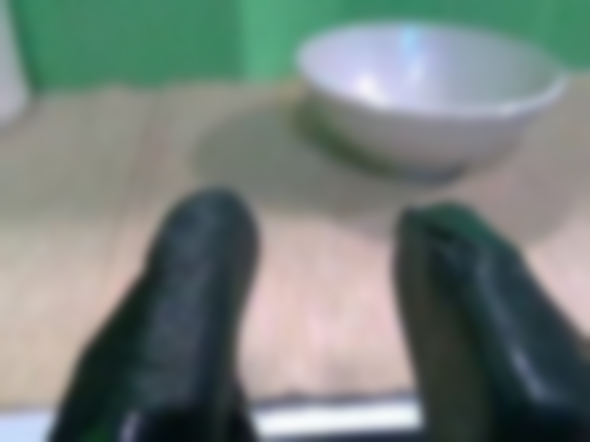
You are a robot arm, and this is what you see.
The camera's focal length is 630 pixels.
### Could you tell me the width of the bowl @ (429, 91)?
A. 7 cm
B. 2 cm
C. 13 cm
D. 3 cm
C

